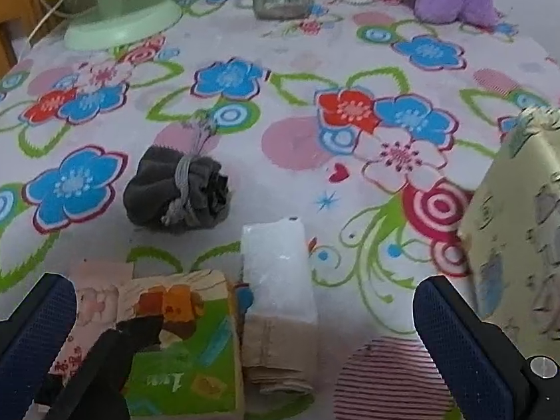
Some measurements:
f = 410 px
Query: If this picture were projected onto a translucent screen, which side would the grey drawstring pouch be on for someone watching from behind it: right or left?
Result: right
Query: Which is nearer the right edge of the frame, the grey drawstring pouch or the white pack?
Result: the white pack
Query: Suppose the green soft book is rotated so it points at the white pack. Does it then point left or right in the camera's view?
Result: right
